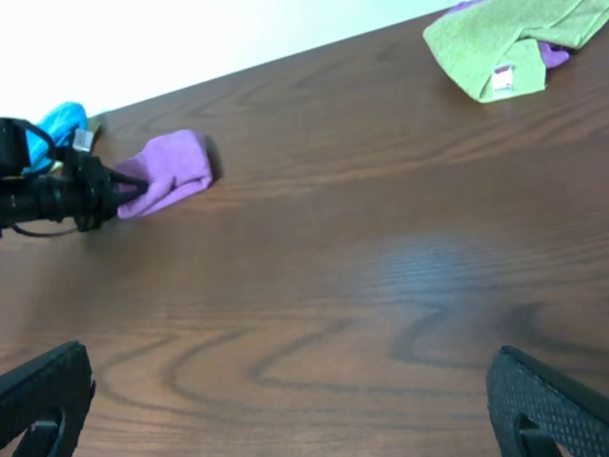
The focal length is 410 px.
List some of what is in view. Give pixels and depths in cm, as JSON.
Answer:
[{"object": "purple cloth", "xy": [169, 172], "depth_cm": 58.6}]

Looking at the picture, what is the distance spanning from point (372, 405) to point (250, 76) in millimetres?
594

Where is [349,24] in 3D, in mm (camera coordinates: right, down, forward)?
(78, -356, 719)

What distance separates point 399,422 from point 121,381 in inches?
11.42

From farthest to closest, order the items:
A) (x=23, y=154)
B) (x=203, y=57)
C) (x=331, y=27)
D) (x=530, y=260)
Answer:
(x=203, y=57) > (x=331, y=27) > (x=23, y=154) > (x=530, y=260)

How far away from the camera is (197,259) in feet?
1.65

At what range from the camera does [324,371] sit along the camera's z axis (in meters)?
0.37

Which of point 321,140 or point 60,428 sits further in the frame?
point 321,140

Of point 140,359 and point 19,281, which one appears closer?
point 140,359

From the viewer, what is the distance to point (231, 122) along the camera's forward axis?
2.176ft

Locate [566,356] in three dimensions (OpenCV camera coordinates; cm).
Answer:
(19.8, 9.7, 31.9)

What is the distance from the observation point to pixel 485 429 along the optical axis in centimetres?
30.6

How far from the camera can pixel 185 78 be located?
81.7cm

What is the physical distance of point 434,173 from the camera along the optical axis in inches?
18.38

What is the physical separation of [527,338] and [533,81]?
31.2cm

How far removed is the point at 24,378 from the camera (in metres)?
0.07

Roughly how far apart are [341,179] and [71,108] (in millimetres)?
579

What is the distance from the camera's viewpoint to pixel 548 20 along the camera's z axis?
495 millimetres
